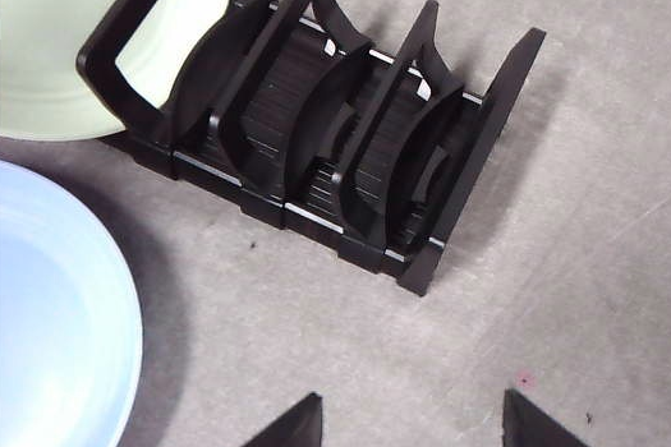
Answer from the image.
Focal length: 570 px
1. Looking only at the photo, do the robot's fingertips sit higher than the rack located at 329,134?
No
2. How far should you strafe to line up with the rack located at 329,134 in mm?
45 mm left
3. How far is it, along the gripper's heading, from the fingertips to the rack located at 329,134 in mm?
Approx. 212 mm
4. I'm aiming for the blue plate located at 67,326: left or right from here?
Left
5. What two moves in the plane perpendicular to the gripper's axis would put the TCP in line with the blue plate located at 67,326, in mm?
168 mm left, 54 mm down
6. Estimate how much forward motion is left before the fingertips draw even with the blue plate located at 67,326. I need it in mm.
Approx. 149 mm
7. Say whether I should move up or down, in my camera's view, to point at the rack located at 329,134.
Up
